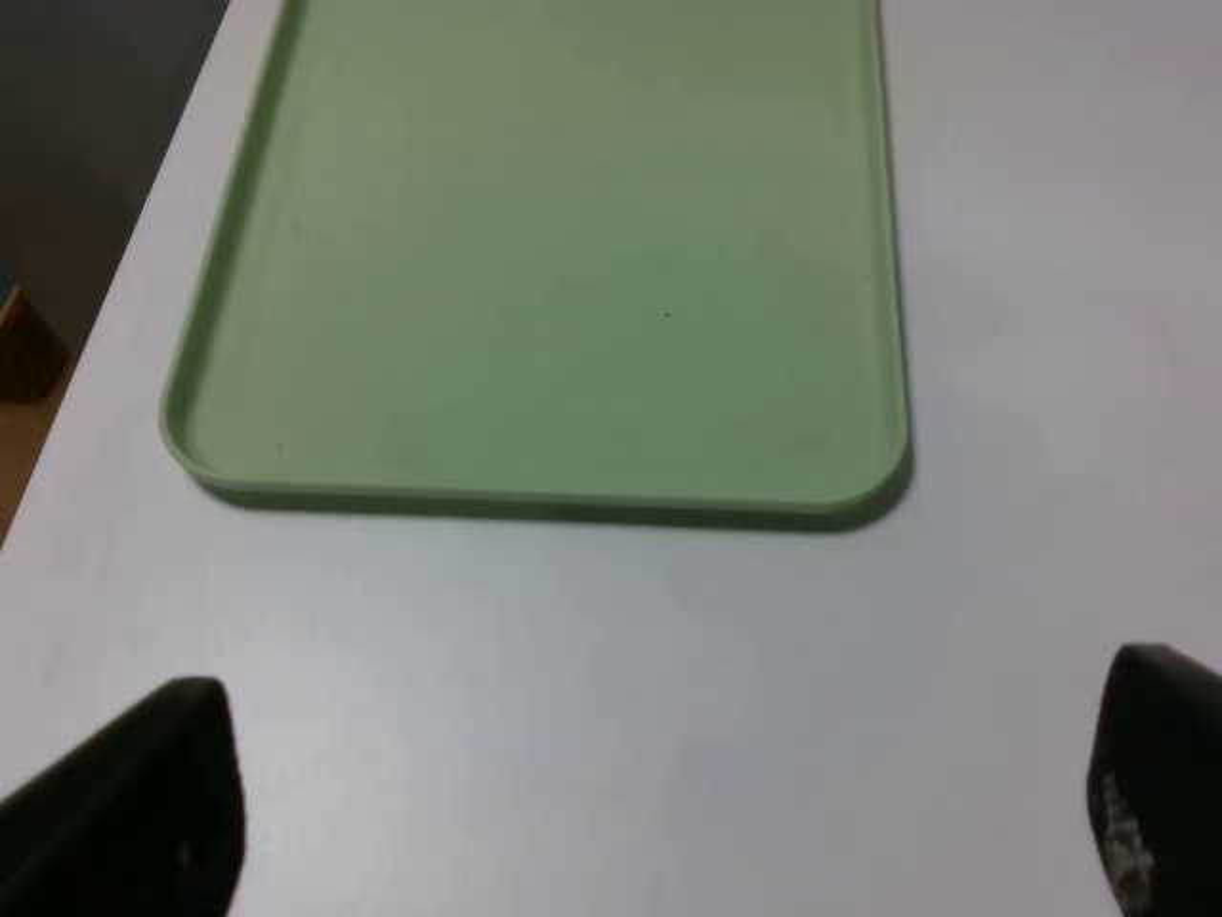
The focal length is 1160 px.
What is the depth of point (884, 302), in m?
0.430
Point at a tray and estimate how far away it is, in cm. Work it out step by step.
Position in the image: (554, 256)
Edges: (207, 260), (892, 260)
Size in pixels = 892 - 207 = 685 px
Real size ≈ 25.9 cm
Distance from the camera = focal length × real size / size in pixels = 1160 × 25.9 / 685 = 43.9 cm
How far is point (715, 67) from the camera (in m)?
0.501
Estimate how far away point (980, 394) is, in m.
0.414
